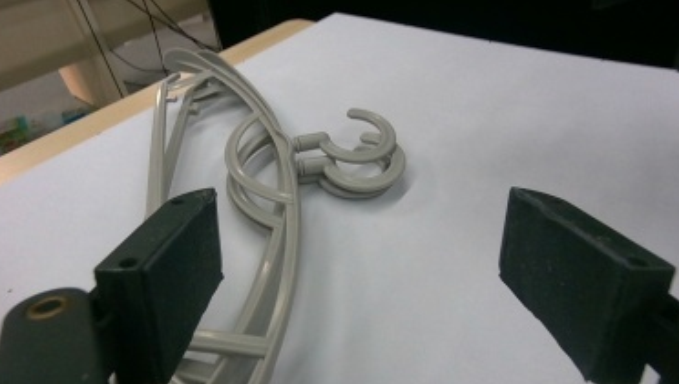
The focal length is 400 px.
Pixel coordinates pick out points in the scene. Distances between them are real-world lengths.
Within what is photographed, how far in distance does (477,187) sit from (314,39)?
34.8 cm

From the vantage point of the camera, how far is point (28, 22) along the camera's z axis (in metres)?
1.237

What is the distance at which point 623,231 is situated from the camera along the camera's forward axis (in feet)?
0.876

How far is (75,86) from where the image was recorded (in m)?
1.756

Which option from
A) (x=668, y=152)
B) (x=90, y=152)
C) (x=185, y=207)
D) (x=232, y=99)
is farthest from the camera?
(x=232, y=99)

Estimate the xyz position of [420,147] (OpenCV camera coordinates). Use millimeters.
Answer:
(71, -39, 350)

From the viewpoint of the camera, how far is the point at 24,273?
26.9cm

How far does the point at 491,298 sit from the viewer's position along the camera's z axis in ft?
0.781

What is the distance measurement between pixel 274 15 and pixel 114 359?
147.1cm

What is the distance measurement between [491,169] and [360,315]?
0.169 meters

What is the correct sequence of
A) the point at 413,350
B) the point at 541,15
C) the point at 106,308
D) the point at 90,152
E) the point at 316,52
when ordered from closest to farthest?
the point at 106,308 < the point at 413,350 < the point at 90,152 < the point at 316,52 < the point at 541,15

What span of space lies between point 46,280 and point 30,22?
1.403 m

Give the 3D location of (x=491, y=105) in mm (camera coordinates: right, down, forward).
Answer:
(150, -86, 392)

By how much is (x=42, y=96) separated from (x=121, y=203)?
1919 millimetres

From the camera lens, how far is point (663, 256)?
250mm

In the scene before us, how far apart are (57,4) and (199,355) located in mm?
1542

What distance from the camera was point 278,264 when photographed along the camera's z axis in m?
0.245

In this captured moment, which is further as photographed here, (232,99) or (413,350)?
(232,99)

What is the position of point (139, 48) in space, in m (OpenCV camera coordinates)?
(-0.974, -0.698, 1.882)

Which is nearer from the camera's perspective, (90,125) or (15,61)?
(90,125)

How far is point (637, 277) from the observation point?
0.067 m

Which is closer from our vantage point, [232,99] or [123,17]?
[232,99]

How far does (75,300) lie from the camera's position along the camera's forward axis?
0.063 meters
